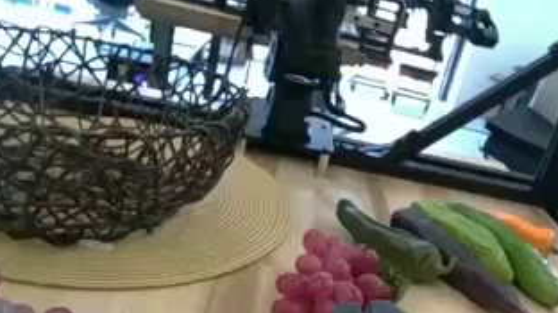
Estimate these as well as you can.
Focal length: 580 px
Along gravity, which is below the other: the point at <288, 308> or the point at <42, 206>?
the point at <288, 308>
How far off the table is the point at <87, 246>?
0.0 inches
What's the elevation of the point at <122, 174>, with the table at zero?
2.8 inches
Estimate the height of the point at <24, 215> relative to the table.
1.4 inches
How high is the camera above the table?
9.3 inches
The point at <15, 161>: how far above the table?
3.2 inches
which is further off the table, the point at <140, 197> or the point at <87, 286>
the point at <140, 197>
